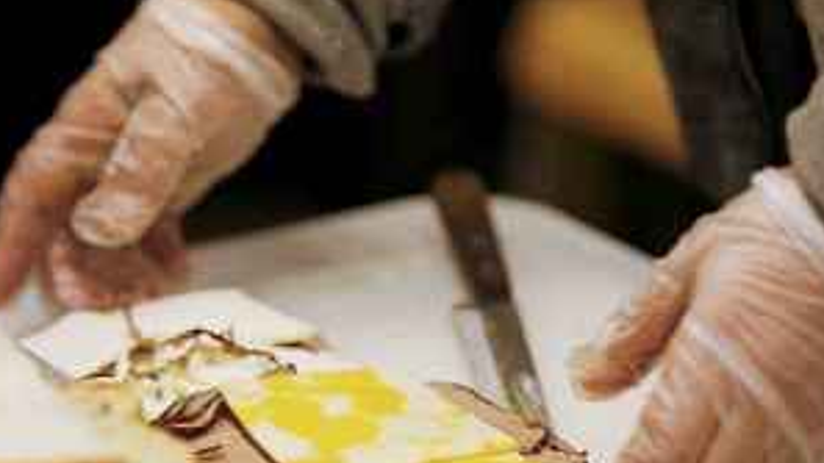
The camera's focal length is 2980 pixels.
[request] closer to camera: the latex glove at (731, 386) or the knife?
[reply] the latex glove
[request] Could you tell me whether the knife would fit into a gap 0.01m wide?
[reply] no
